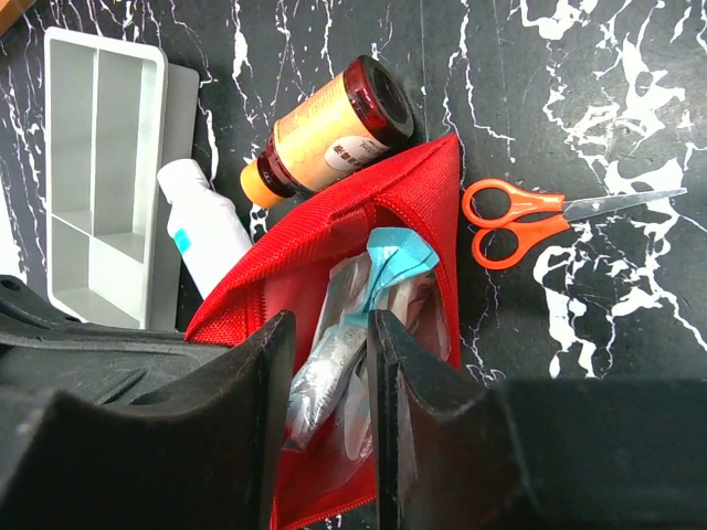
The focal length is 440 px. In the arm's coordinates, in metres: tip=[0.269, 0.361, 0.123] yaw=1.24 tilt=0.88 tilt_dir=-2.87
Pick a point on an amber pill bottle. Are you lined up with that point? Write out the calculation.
Amber pill bottle: pixel (357, 116)
Spot straight below the gripper: (352, 308)
Gap right in the image ≈ -0.028 m
Gap up in the image ≈ 0.076 m
Image right, in the arm's axes = (cos(yaw), sin(yaw)) = (cos(1.24), sin(1.24)) = (0.325, 0.946)
Image up, in the arm's axes = (-sin(yaw), cos(yaw)) = (-0.946, 0.325)
Move = gap right · image right + gap up · image up = -0.028 · (0.325, 0.946) + 0.076 · (-0.946, 0.325) = (-0.081, -0.002) m
Goal = tip + move = (0.269, 0.361) + (-0.081, -0.002) = (0.188, 0.359) m
Distance to move = √((-0.081)² + (-0.002)²) = 0.081 m
Lined up (within 0.02 m)? 0.081 ≥ 0.02, so no
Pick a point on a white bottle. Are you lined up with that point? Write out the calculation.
White bottle: pixel (210, 236)
Spot straight below the gripper: (352, 308)
Gap right in the image ≈ -0.137 m
Gap up in the image ≈ 0.012 m
Image right, in the arm's axes = (cos(yaw), sin(yaw)) = (cos(1.24), sin(1.24)) = (0.325, 0.946)
Image up, in the arm's axes = (-sin(yaw), cos(yaw)) = (-0.946, 0.325)
Move = gap right · image right + gap up · image up = -0.137 · (0.325, 0.946) + 0.012 · (-0.946, 0.325) = (-0.056, -0.126) m
Goal = tip + move = (0.269, 0.361) + (-0.056, -0.126) = (0.213, 0.235) m
Distance to move = √((-0.056)² + (-0.126)²) = 0.138 m
Lined up (within 0.02 m)? 0.138 ≥ 0.02, so no
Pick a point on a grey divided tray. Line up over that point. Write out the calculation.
Grey divided tray: pixel (122, 105)
Spot straight below the gripper: (352, 308)
Gap right in the image ≈ -0.252 m
Gap up in the image ≈ 0.103 m
Image right, in the arm's axes = (cos(yaw), sin(yaw)) = (cos(1.24), sin(1.24)) = (0.325, 0.946)
Image up, in the arm's axes = (-sin(yaw), cos(yaw)) = (-0.946, 0.325)
Move = gap right · image right + gap up · image up = -0.252 · (0.325, 0.946) + 0.103 · (-0.946, 0.325) = (-0.179, -0.205) m
Goal = tip + move = (0.269, 0.361) + (-0.179, -0.205) = (0.090, 0.156) m
Distance to move = √((-0.179)² + (-0.205)²) = 0.272 m
Lined up already (within 0.02 m)? 0.272 ≥ 0.02, so no
